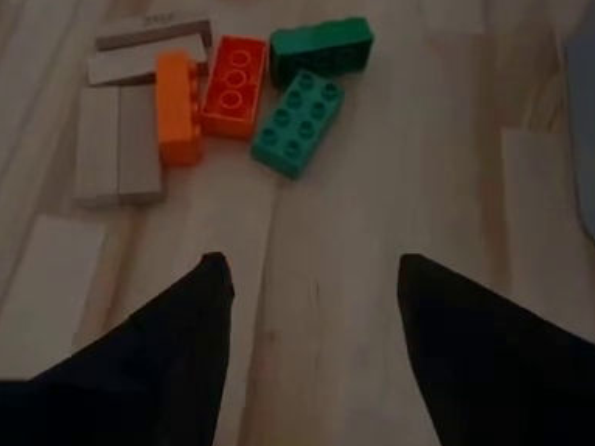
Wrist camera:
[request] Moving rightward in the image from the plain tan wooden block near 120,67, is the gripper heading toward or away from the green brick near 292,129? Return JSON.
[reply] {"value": "toward"}
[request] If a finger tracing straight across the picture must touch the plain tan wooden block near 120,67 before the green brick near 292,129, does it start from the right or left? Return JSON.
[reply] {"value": "left"}
